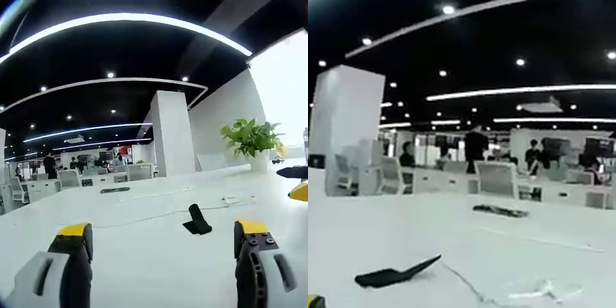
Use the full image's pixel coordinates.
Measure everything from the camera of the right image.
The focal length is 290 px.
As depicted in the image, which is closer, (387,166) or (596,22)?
(596,22)

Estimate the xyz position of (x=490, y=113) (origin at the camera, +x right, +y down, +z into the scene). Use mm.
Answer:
(536, -787, 5573)

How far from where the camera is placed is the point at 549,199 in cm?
248.6

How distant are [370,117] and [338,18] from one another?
1996 mm

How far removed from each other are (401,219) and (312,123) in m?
5.073

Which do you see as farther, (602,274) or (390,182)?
(390,182)

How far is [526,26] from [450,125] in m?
2.631

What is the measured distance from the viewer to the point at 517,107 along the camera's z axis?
5447 millimetres

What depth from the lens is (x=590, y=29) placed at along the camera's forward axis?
3.250 metres

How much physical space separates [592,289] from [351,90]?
5.257m

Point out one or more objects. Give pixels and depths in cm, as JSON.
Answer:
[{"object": "strap", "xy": [394, 271], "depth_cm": 28.0}]

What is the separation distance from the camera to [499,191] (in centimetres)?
264.1

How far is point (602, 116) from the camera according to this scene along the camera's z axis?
4.965 m

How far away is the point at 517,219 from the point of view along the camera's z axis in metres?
0.649

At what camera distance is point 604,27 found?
3127 millimetres

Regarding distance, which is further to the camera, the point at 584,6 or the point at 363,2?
the point at 363,2

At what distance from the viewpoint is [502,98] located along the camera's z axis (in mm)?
5414

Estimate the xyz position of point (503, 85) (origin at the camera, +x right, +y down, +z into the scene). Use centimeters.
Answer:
(78.2, -133.2, 540.7)
